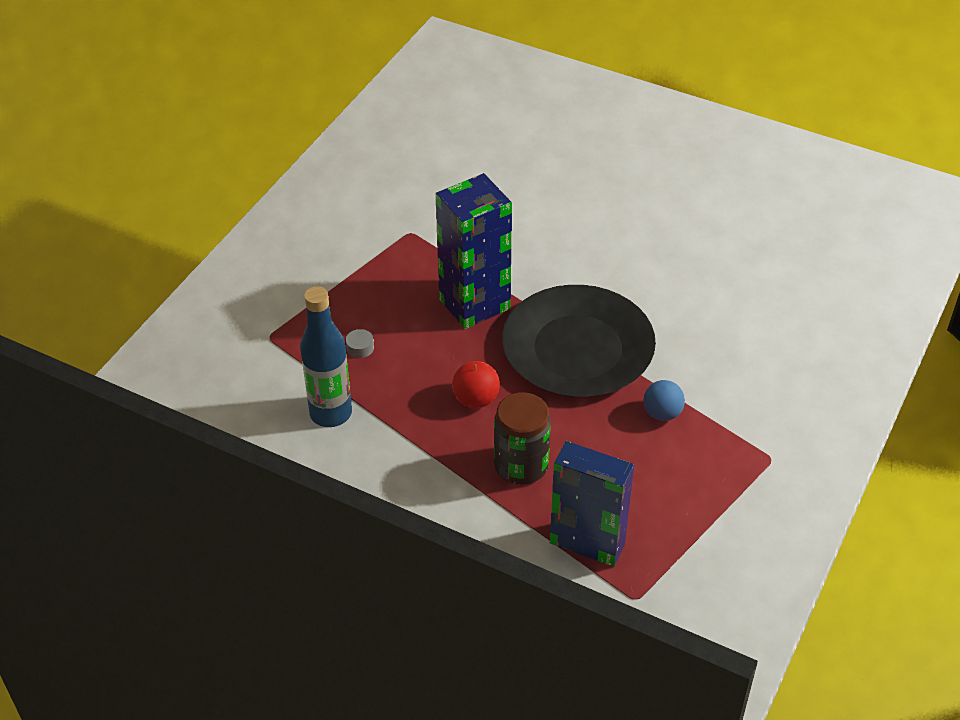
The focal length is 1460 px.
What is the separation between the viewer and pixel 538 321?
84.77 inches

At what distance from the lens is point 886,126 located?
11.929 feet

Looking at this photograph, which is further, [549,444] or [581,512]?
[549,444]

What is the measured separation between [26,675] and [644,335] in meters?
1.019

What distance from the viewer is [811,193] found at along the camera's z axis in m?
2.356

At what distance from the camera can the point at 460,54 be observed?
2.612 meters

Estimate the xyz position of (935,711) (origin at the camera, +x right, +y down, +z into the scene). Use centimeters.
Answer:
(79.4, 61.3, 255.3)

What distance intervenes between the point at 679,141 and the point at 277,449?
2.942 ft

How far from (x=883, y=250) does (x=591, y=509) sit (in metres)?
0.759

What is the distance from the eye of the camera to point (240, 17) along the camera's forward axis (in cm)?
396.3

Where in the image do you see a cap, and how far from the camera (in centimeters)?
(359, 343), 211.0 centimeters

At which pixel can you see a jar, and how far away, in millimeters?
(522,438), 1889 millimeters

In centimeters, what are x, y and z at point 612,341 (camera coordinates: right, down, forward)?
(19.3, -2.7, 213.1)

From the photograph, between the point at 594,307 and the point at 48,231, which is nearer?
the point at 594,307

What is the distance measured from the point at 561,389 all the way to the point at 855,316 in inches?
18.54

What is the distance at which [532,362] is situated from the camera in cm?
209.7

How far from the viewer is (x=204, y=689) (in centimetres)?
181.6

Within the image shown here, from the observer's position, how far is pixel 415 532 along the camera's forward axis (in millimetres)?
1316

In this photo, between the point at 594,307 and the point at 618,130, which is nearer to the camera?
the point at 594,307
